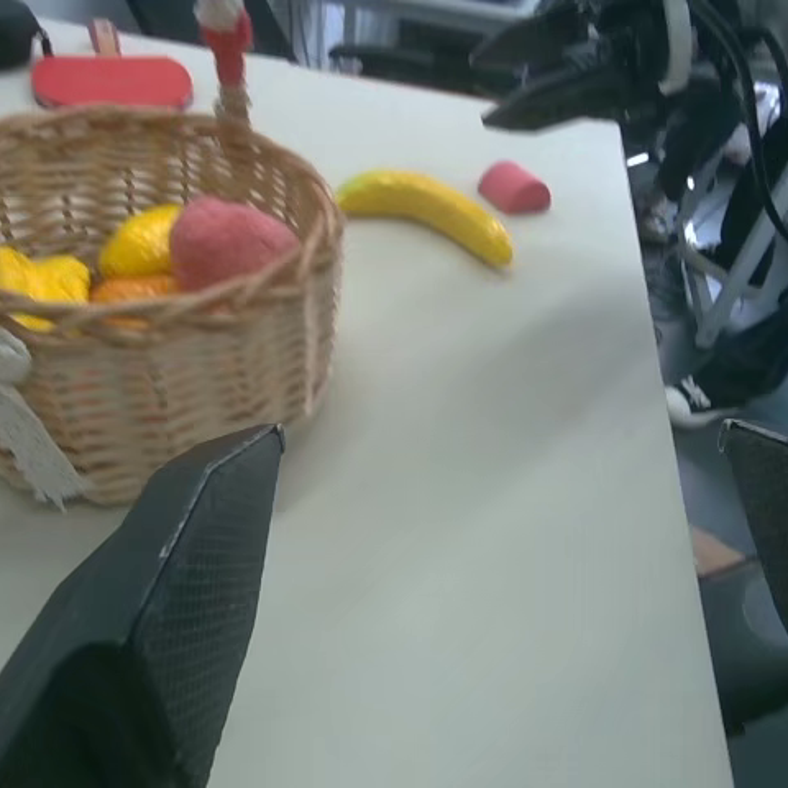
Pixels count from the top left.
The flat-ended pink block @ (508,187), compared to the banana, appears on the right side in the image.
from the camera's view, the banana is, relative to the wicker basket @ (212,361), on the right.
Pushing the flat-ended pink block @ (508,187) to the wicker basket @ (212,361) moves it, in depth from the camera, closer
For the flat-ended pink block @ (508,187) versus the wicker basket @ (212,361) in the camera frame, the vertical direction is up.
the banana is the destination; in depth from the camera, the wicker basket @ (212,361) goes farther
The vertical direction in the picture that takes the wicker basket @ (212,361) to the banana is up.
